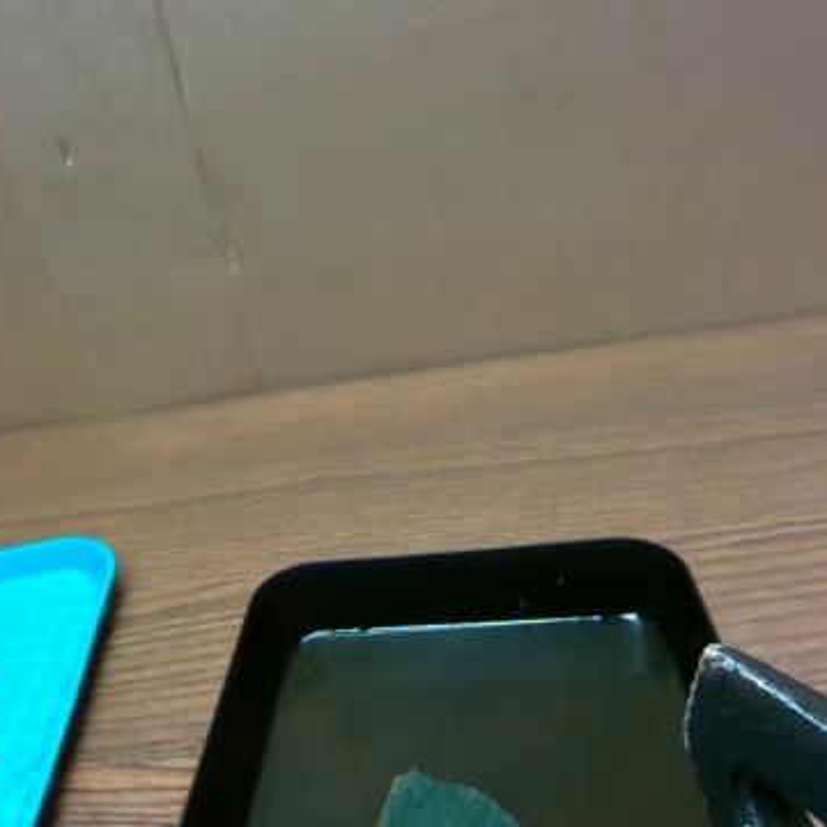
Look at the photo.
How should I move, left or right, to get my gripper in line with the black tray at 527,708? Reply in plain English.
To bring the tool in line with the black tray at 527,708, nudge it right.
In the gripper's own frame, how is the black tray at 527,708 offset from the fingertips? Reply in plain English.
In the gripper's frame, the offset from the fingertips to the black tray at 527,708 is 0.079 meters to the right, 0.163 meters down and 0.152 meters forward.
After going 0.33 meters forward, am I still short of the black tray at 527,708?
No
